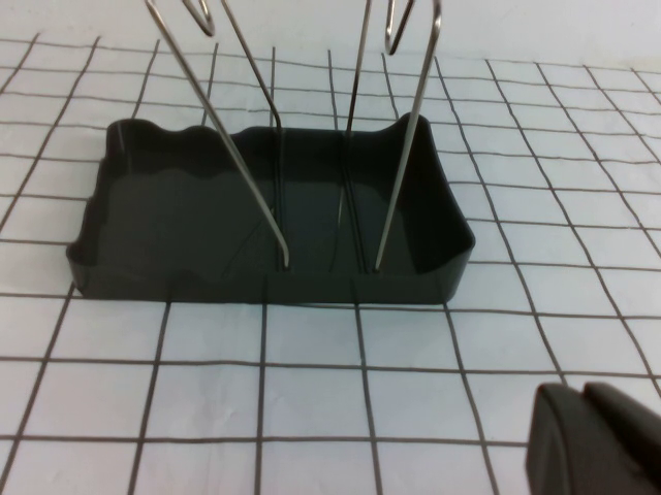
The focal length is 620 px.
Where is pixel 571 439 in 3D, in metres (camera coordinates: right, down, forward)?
(0.036, 0.026, 0.093)

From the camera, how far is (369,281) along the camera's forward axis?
336 mm

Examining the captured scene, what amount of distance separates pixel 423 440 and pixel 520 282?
0.14 metres

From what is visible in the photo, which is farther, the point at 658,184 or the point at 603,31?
the point at 603,31

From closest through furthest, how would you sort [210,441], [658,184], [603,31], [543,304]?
[210,441] → [543,304] → [658,184] → [603,31]

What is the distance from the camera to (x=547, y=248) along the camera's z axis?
0.41 meters

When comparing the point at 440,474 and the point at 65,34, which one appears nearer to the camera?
the point at 440,474

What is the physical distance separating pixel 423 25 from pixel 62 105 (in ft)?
1.07

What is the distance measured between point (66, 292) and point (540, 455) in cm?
27.7

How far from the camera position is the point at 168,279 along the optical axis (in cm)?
32.0

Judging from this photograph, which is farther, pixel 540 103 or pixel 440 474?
pixel 540 103

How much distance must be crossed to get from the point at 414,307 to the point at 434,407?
6.5 centimetres

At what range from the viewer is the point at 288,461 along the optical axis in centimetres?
27.4

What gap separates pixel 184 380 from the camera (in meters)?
0.30

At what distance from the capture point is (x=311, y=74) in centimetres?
53.8

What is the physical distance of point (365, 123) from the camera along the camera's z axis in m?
0.50

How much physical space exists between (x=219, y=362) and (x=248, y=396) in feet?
0.08

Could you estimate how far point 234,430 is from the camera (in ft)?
0.92

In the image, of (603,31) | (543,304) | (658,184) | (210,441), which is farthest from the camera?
(603,31)

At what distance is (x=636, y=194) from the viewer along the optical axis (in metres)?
0.47

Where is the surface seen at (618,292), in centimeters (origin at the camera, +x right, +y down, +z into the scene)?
(17.8, 1.9, 38.8)

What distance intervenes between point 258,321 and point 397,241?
0.11 meters

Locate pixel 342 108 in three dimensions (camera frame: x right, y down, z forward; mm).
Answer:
(11, -123, 506)
